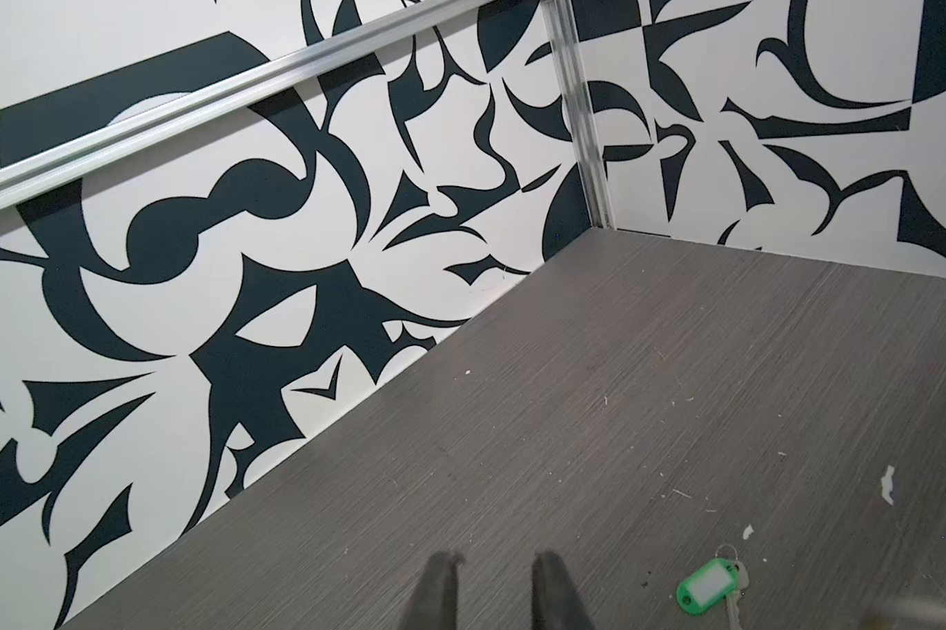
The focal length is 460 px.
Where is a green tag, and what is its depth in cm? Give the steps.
Location: (706, 586)
Edges: (679, 607), (734, 566)
Size in pixels = √((734 - 679)² + (607 - 566)²) = 69 px
Real size ≈ 5.0 cm
Distance = focal length × real size / size in pixels = 460 × 5.0 / 69 = 33.3 cm
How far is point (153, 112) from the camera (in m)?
0.493
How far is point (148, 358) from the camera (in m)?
0.561
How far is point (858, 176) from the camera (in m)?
0.582
